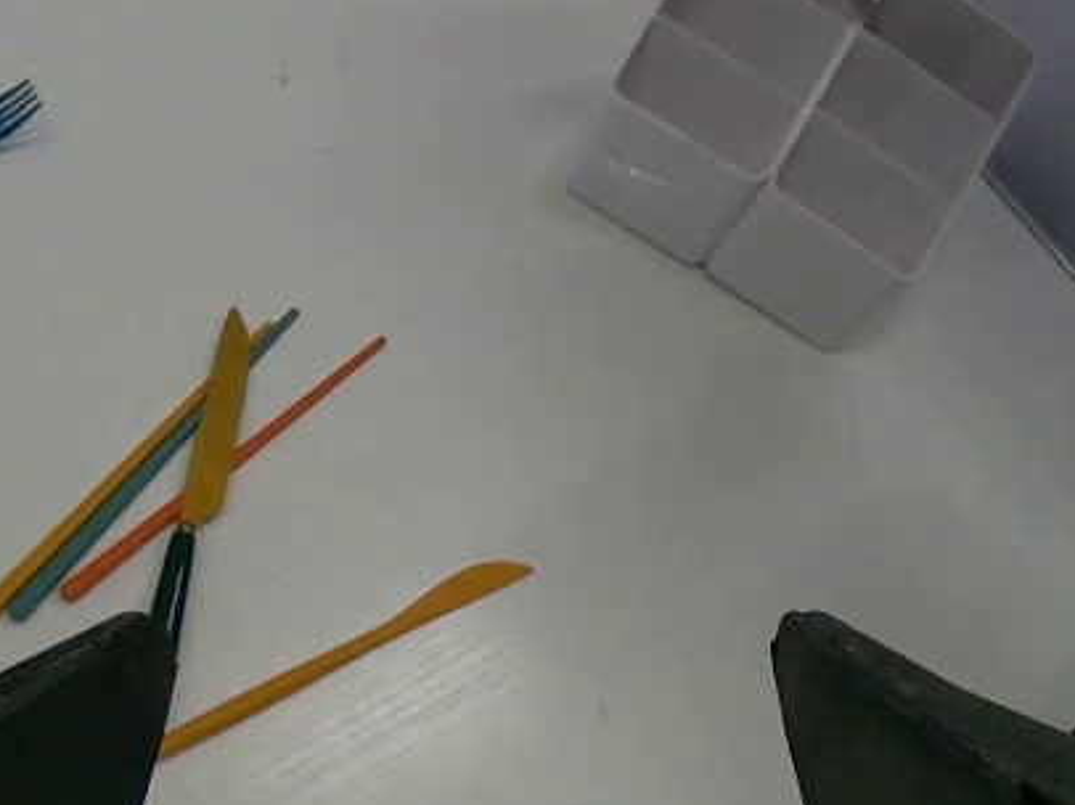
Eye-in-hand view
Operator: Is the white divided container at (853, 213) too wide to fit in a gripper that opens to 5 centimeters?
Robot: yes
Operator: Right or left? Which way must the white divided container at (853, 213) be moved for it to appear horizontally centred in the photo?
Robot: left
